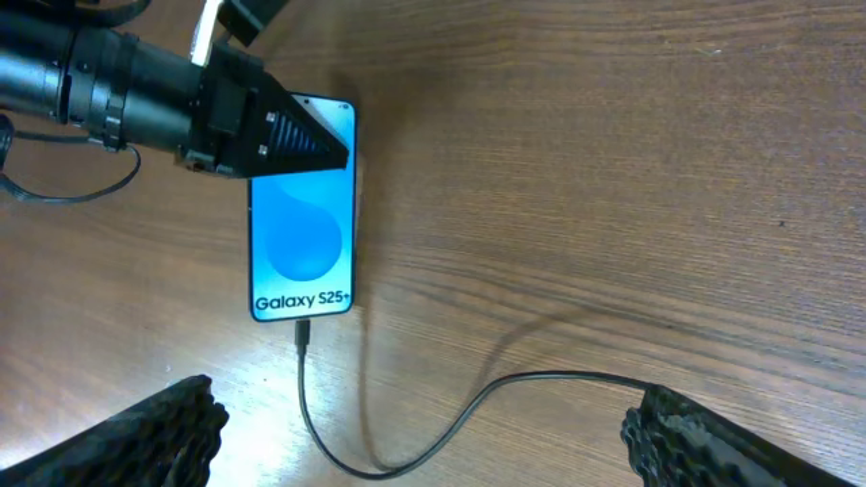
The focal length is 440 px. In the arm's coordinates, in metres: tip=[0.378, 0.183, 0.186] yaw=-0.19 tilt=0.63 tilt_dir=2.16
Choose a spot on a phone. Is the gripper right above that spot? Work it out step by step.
Phone: pixel (302, 203)
Spot straight below the gripper: (575, 301)
Offset right in the picture ≈ -0.177 m
Offset up in the picture ≈ 0.062 m
Picture right, in the arm's axes = (cos(yaw), sin(yaw)) = (cos(-0.19), sin(-0.19)) = (0.982, -0.189)
Picture up, in the arm's axes = (-sin(yaw), cos(yaw)) = (0.189, 0.982)
Move = offset right * picture right + offset up * picture up = -0.177 * (0.982, -0.189) + 0.062 * (0.189, 0.982) = (-0.162, 0.094) m
Target = tip + move = (0.378, 0.183) + (-0.162, 0.094) = (0.216, 0.277) m
Distance to move = sqrt((-0.162)^2 + 0.094^2) = 0.187 m
Lined up (within 0.02 m)? 0.187 >= 0.02, so no
